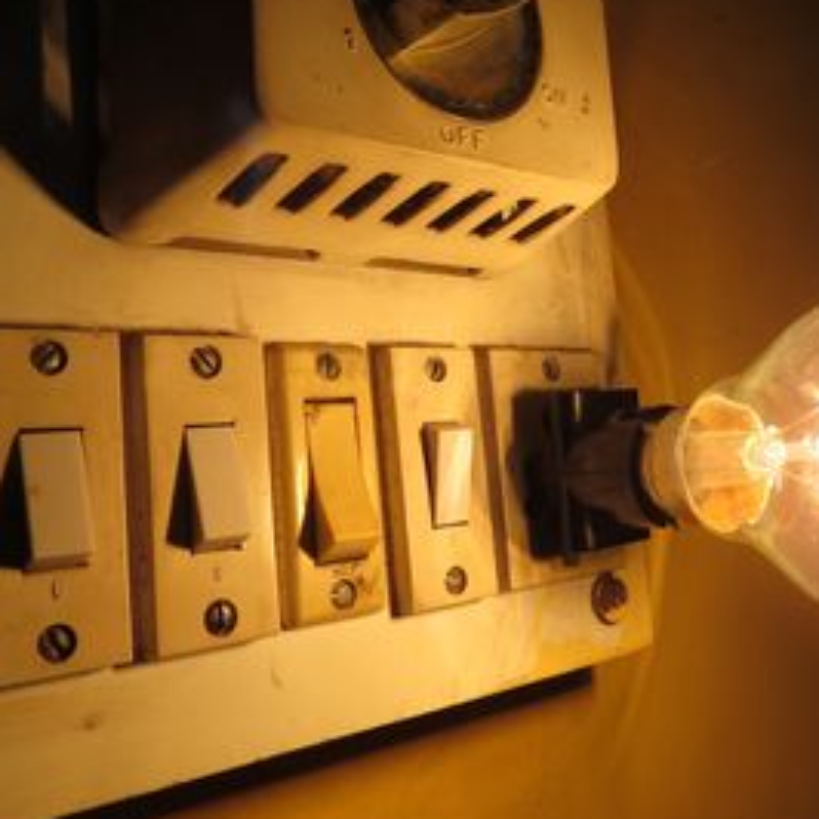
Quick one: depth of the black bulb holder in cm? Answer: Approximately 28.8 cm.
please estimate depth for the vent grille
In cm, please. Answer: Approximately 23.3 cm.
Of pixel (540, 475) and pixel (411, 7), which has the smaller depth? Answer: Pixel (411, 7).
